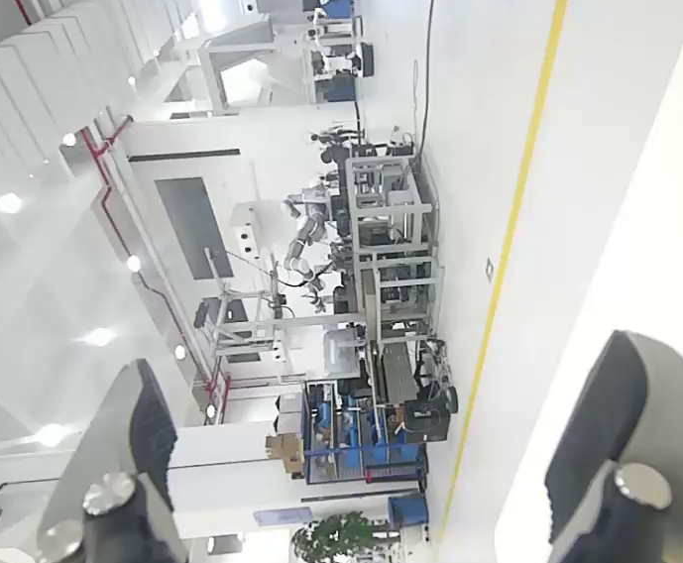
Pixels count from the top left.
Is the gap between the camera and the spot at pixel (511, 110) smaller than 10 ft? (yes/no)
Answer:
yes
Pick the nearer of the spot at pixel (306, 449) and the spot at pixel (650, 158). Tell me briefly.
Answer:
Should be the spot at pixel (650, 158).
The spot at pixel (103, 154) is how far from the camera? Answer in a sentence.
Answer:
Its depth is about 24.8 ft.
